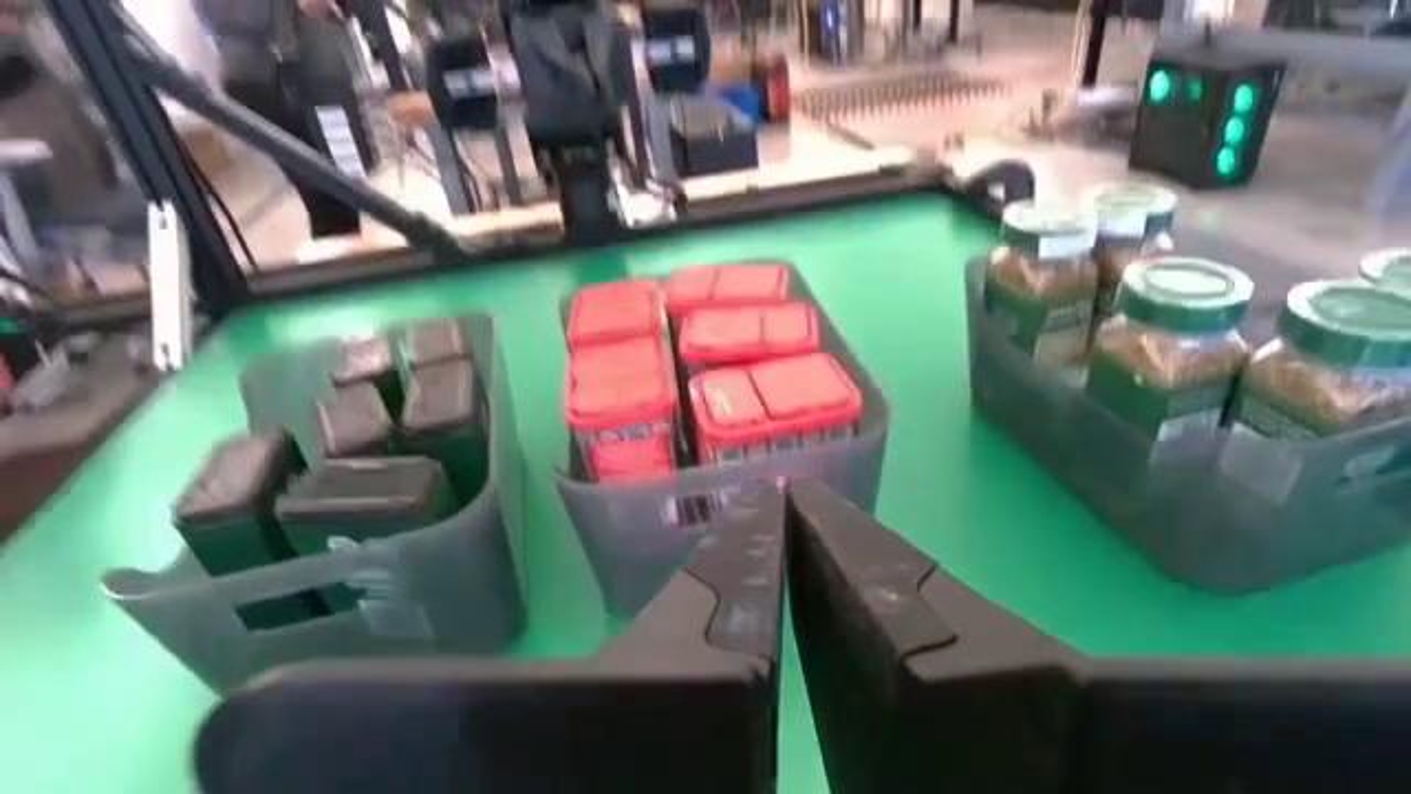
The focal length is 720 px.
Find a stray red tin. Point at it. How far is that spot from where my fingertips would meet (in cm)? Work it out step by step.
Where the fingertips would meet: pixel (773, 520), depth: about 10.9 cm
Stray red tin: pixel (614, 312), depth: about 40.1 cm
Forward = object depth - fingertip depth = 40.1 - 10.9 = 29.2 cm
Right of the fingertips: about -6.1 cm
Down from the fingertips: about -6.6 cm
Distance = sqrt(forward^2 + right^2 + down^2) = sqrt(29.2^2 + (-6.1)^2 + (-6.6)^2) = 30.6 cm
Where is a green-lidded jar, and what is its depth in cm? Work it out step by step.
Pixel: (1041, 274)
Opposite edges: (1036, 357), (1047, 203)
Apparent size = sqrt((1047 - 1036)^2 + (357 - 203)^2) = 154 px
Actual size: about 8.6 cm
Distance = focal length * actual size / apparent size = 720 * 8.6 / 154 = 40.2 cm
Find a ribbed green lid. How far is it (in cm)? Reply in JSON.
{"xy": [1050, 230], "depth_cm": 37.2}
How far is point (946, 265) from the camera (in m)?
0.62
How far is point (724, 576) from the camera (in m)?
0.07
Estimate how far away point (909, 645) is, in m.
0.06
